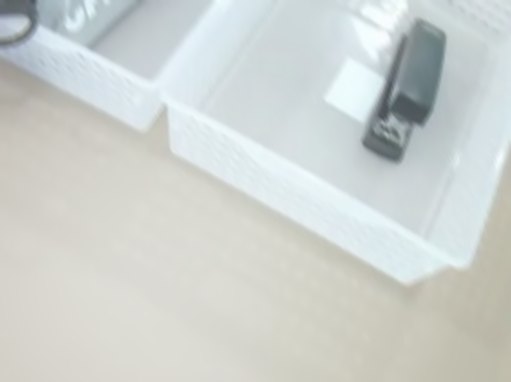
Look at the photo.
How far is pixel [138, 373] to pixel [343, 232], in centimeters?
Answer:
approximately 15.9 cm
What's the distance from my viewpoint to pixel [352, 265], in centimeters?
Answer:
approximately 44.7 cm
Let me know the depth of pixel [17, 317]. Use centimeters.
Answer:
approximately 38.5 cm
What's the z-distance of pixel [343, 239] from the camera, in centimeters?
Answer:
approximately 43.6 cm
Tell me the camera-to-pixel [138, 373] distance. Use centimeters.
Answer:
approximately 38.6 cm
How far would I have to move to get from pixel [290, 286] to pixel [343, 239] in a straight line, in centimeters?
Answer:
approximately 4.7 cm
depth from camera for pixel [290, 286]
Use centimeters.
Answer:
approximately 43.1 cm
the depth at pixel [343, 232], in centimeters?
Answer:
approximately 42.5 cm
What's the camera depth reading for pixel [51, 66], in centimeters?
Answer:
approximately 43.3 cm
